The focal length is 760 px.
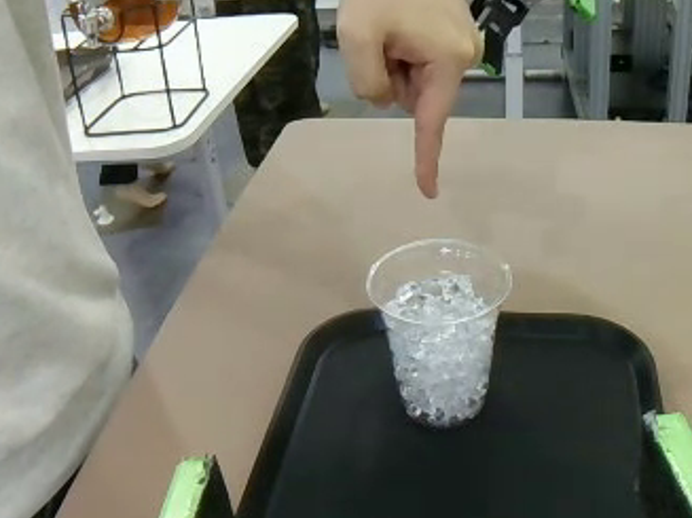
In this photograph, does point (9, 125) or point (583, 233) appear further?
point (583, 233)

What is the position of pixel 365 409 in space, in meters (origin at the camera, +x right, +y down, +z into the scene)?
(0.012, 0.107, 0.538)

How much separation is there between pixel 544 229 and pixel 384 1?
33.4 centimetres

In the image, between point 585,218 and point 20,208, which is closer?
point 20,208

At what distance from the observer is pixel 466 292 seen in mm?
493

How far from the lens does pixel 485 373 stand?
1.647 ft

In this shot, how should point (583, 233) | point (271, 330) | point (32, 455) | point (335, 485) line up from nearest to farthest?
point (335, 485) < point (32, 455) < point (271, 330) < point (583, 233)

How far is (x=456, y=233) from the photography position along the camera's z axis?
0.72m

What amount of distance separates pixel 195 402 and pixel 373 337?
0.487 ft

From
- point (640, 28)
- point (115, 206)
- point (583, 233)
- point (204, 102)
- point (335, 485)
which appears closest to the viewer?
point (335, 485)

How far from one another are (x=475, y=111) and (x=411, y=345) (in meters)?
2.74

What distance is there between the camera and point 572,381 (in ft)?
1.76

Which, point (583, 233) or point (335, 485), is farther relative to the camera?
point (583, 233)

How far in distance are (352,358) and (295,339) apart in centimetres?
5.5

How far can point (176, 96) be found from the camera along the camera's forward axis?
1.06 m

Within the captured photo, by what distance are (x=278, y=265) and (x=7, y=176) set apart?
283 millimetres

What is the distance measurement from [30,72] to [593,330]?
462 mm

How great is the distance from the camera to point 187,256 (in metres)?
2.31

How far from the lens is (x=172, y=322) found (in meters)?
0.64

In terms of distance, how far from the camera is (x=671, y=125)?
0.88 m

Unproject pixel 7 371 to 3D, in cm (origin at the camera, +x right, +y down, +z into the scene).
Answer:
(-23.8, 7.8, 49.8)

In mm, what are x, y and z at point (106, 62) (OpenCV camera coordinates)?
(-413, -329, 1234)

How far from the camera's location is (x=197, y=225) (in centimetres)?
247.3
